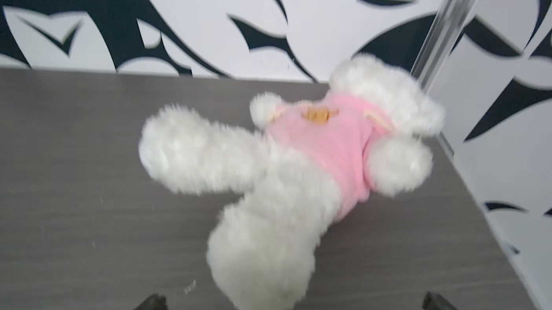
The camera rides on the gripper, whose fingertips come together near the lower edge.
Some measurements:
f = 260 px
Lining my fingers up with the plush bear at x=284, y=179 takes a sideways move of 14 mm left.
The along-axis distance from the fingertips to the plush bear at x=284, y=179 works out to 110 mm.
